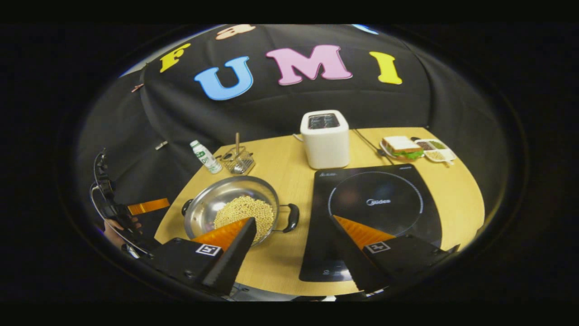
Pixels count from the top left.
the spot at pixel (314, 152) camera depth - 35.5 cm
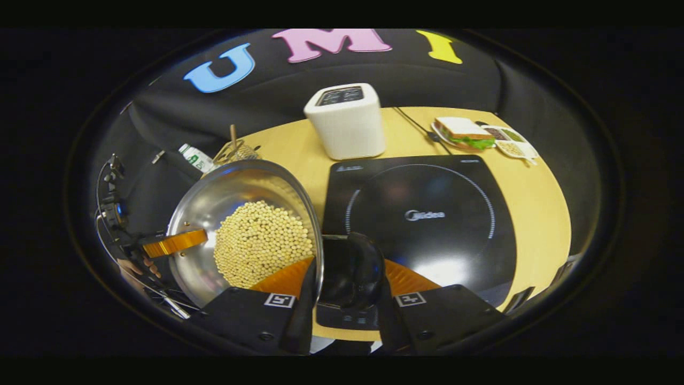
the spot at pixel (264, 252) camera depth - 18.1 cm
